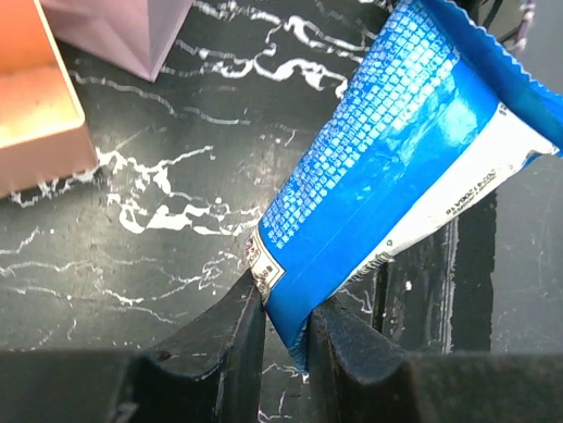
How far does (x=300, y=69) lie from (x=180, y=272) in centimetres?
20.3

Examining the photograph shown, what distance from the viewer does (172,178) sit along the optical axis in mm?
330

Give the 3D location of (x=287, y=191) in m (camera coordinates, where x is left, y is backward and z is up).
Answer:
(-0.002, -0.114, 0.005)

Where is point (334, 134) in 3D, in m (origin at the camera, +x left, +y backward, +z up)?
(-0.013, -0.108, 0.019)

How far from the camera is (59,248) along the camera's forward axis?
299mm

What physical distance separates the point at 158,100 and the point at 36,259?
146 mm

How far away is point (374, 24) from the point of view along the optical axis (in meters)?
0.41

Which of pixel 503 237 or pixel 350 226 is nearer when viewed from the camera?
pixel 350 226

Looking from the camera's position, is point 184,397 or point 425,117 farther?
point 425,117

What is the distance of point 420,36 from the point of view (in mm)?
100

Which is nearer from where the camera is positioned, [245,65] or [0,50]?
[0,50]

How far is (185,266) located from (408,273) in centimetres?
19.7

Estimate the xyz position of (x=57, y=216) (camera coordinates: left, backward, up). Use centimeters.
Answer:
(15.8, -30.1, -0.4)

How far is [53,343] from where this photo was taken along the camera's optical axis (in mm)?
288

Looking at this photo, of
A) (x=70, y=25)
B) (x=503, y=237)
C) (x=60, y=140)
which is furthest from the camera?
(x=503, y=237)

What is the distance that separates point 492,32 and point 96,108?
0.41 metres

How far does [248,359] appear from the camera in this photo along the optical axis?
0.279 feet

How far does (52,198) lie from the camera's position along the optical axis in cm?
30.3

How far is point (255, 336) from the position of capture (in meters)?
0.10

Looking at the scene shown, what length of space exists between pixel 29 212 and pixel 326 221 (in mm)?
267

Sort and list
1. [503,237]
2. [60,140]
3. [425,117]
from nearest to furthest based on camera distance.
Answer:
[425,117] → [60,140] → [503,237]

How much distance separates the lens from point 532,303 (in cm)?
42.0

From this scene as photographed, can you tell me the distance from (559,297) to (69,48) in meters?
0.51
